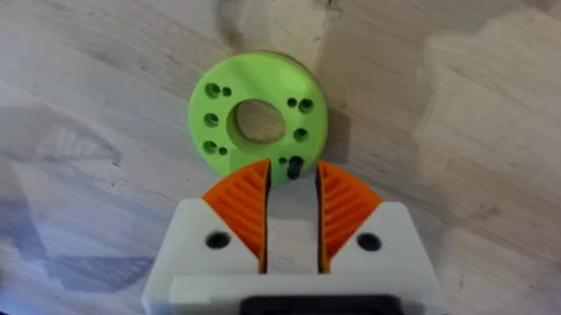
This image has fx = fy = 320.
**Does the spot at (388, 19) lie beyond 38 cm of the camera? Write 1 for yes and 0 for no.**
0

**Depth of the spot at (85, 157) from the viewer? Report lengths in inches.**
9.8 in

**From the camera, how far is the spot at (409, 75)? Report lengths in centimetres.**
19.8 cm

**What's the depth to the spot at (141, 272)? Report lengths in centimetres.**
29.3 cm

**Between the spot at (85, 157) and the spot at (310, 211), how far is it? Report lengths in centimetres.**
17.9 cm

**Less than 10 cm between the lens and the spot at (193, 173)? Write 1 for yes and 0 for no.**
0

